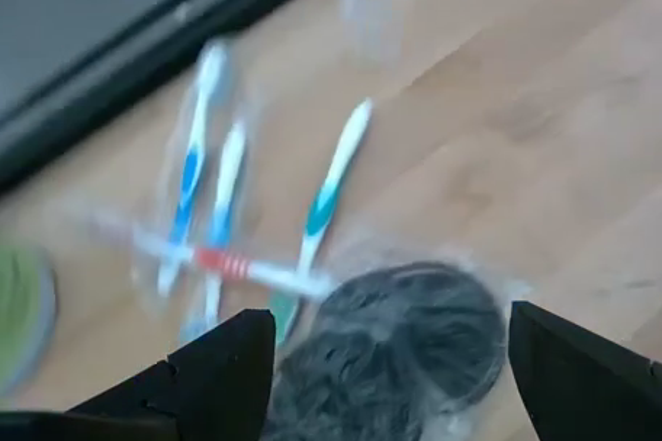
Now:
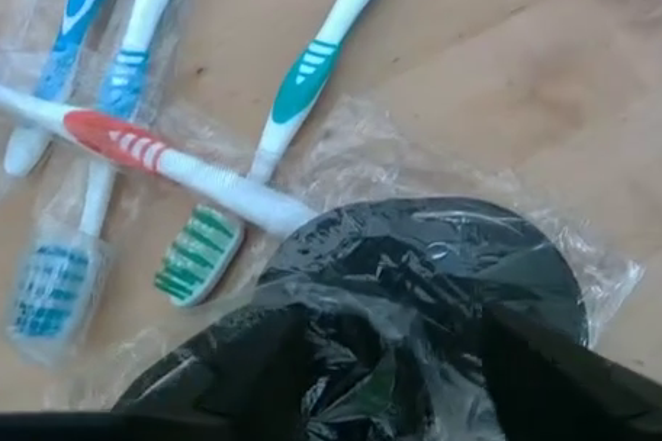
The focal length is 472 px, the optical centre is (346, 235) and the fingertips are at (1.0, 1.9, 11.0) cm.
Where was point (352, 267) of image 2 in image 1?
[363, 312]
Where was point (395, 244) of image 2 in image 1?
[385, 296]
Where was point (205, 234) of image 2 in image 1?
[278, 307]
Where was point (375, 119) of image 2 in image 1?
[366, 224]
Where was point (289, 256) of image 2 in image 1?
[327, 309]
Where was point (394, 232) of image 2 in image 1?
[382, 288]
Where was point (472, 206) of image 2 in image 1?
[427, 267]
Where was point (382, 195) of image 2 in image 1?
[376, 267]
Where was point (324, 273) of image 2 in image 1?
[346, 316]
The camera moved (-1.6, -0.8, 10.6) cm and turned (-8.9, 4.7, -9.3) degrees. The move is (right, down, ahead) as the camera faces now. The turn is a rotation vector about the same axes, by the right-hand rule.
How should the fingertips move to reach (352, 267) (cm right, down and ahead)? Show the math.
In image 1: (363, 312)
Lens distortion: small
With the camera's turn undone = (363, 312) rotated by (8.9, -4.7, 9.3) degrees = (318, 237)
Shift in x = 318 - 352 = -34 px
Pixels from centre = 318 - 346 = -28 px
Depth = (focal length * move right - pixels from centre * move ahead) / shift = (472 * (-1.6) - (-28) * 10.6) / (-34) = (-755.2 - (-296.8)) / (-34) = -458.4 / (-34) = 13.5 cm
Right of the camera = (x - centre x) * depth / focal length = (352 - 346) * 13.5 / 472 = 0.2 cm
Down from the camera = (y - centre y) * depth / focal length = (267 - 235) * 13.5 / 472 = 0.9 cm
Offset = (right, down, depth) - fingertips = (0.2, 0.9, 13.5) - (1.0, 1.9, 11.0) = (-0.8, -1.0, 2.5) cm
Is that point where the fingertips would close? no
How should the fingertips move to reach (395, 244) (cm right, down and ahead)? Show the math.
In image 1: (385, 296)
Lens distortion: small
With the camera's turn undone = (385, 296) rotated by (8.9, -4.7, 9.3) degrees = (342, 225)
Shift in x = 342 - 395 = -53 px
Pixels from centre = 342 - 346 = -4 px
Depth = (focal length * move right - pixels from centre * move ahead) / shift = (472 * (-1.6) - (-4) * 10.6) / (-53) = (-755.2 - (-42.4)) / (-53) = -712.8 / (-53) = 13.4 cm
Right of the camera = (x - centre x) * depth / focal length = (395 - 346) * 13.4 / 472 = 1.4 cm
Down from the camera = (y - centre y) * depth / focal length = (244 - 235) * 13.4 / 472 = 0.3 cm
Offset = (right, down, depth) - fingertips = (1.4, 0.3, 13.4) - (1.0, 1.9, 11.0) = (0.4, -1.6, 2.4) cm
Is that point where the fingertips would close? no
